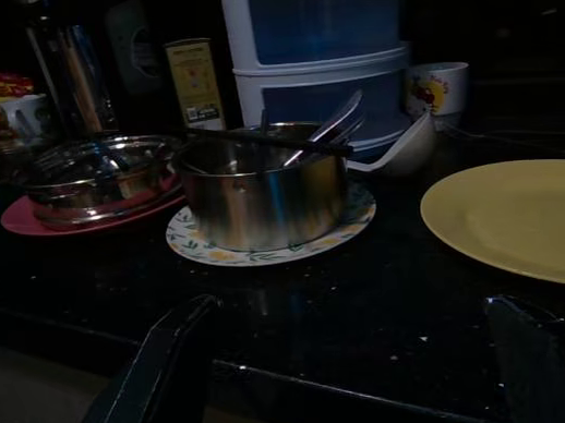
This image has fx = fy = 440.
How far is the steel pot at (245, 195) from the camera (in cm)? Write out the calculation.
True size ≈ 12.8 cm
Opposite edges: (187, 195), (346, 195)
Size in the image = 346 - 187 = 159 px
Distance from the camera = focal length · true size / size in the image = 440 · 12.8 / 159 = 35.4 cm
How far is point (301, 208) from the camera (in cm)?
34.2
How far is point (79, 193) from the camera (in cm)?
39.9
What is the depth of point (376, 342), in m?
0.25
